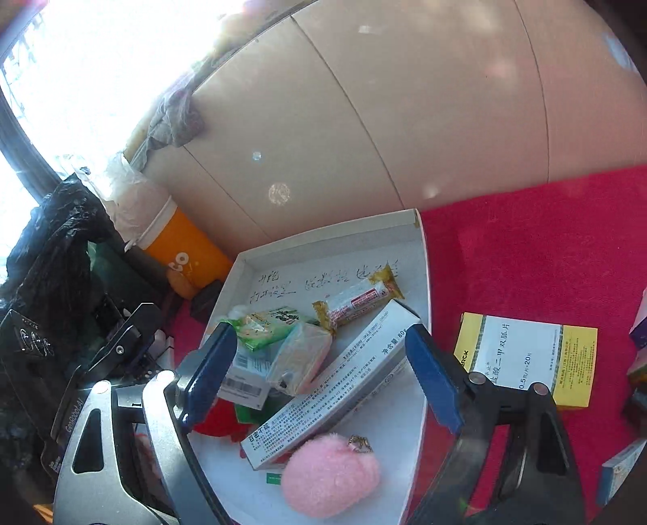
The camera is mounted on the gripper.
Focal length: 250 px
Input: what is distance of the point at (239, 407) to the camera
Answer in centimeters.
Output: 18.5 cm, roughly.
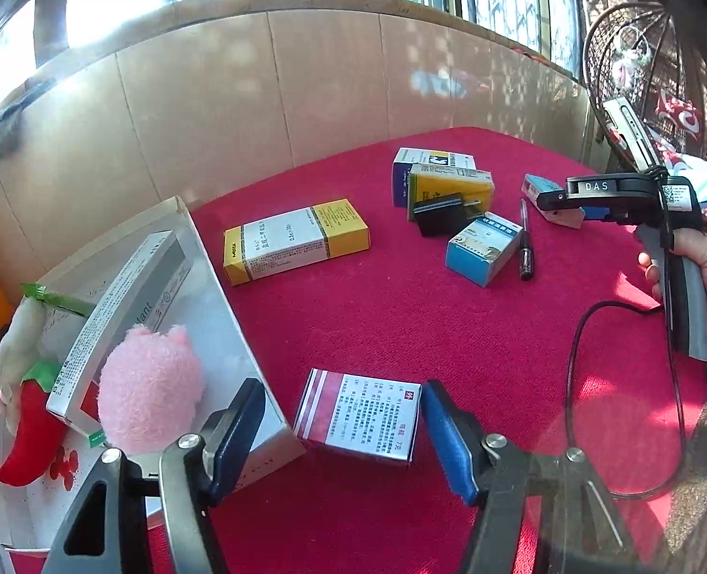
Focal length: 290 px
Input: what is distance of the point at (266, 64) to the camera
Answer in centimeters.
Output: 29.3 cm, roughly.
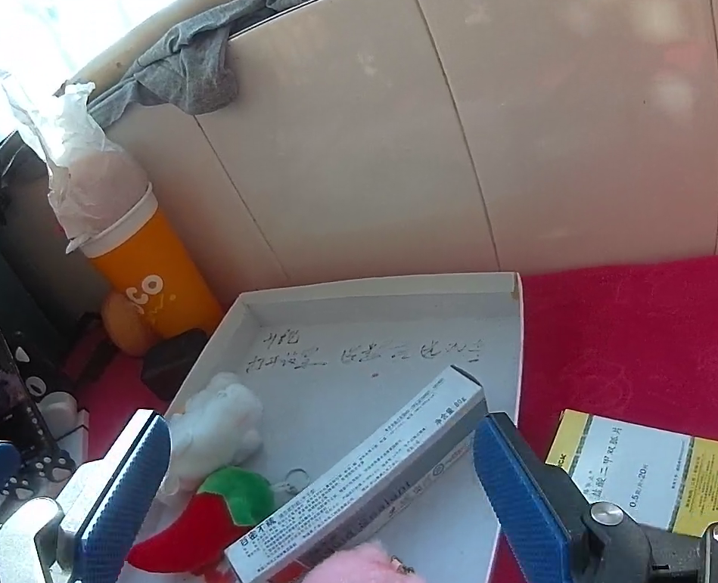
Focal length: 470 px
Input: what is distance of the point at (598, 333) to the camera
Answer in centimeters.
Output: 30.0 cm, roughly.
